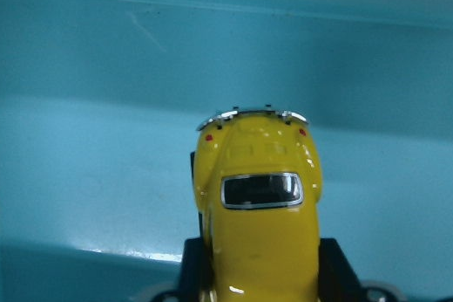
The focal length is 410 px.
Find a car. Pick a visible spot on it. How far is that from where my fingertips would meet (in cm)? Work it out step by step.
Where the fingertips would meet: pixel (260, 262), depth ≈ 16.0 cm
Car: pixel (257, 170), depth ≈ 13.6 cm
Ahead = object depth - fingertip depth = 13.6 - 16.0 = -2.4 cm
Right of the fingertips ≈ -0.3 cm
Down from the fingertips ≈ -3.9 cm
Straight-line distance = √(ahead² + right² + down²) = √((-2.4)² + (-0.3)² + (-3.9)²) = 4.6 cm
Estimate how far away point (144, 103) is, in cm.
23.1
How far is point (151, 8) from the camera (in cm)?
21.7
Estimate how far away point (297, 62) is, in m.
0.22
